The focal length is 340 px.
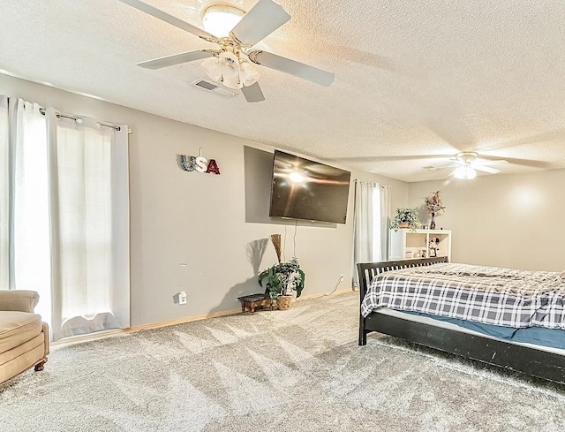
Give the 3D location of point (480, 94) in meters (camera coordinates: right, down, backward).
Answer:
(1.66, -1.02, -2.88)

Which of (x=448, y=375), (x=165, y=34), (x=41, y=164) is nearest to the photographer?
(x=165, y=34)

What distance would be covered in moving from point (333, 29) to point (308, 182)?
311 centimetres

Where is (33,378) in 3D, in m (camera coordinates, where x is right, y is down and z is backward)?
(-1.74, 1.13, -2.39)

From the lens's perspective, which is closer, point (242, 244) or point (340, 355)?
point (340, 355)

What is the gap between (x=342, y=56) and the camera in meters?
2.33

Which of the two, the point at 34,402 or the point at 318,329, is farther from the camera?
the point at 318,329

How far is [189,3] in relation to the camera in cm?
183

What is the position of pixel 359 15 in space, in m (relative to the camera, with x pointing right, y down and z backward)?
(0.42, -1.09, -1.87)

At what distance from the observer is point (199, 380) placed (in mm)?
2400

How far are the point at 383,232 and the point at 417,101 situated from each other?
4302mm

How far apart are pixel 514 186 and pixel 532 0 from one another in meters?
5.58

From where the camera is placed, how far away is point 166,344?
312 cm

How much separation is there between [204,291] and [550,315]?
3298 millimetres

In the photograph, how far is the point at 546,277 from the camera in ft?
10.4

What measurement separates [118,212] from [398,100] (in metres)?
2.89

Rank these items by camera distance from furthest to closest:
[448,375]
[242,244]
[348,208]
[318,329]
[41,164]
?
[348,208] > [242,244] > [318,329] > [41,164] > [448,375]

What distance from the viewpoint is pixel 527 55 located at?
2.23 meters

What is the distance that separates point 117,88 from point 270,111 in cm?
141

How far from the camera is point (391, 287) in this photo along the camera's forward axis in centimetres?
308

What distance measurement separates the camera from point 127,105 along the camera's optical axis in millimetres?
3465

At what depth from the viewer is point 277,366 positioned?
8.75 ft

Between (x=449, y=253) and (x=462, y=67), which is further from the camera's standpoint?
(x=449, y=253)
